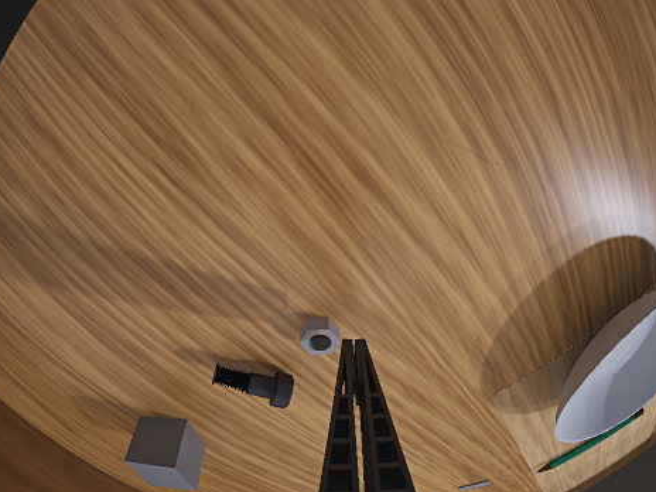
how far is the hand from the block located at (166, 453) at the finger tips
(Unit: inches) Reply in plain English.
The distance from the fingertips to the block located at (166, 453) is 5.6 inches.
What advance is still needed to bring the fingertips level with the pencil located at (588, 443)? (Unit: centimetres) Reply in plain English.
Measured along the approach axis, the fingertips are short of the pencil located at (588, 443) by 2.1 centimetres.
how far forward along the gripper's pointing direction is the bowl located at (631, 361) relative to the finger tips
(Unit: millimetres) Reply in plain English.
Along the gripper's pointing direction, the bowl located at (631, 361) lies ahead of the fingertips by 23 millimetres.
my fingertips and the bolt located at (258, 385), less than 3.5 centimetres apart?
No
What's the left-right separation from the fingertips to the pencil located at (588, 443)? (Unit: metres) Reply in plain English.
The sideways correction needed to align the end effector with the pencil located at (588, 443) is 0.279 metres right.
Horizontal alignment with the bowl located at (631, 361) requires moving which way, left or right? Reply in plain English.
To bring the tool in line with the bowl located at (631, 361), nudge it right.
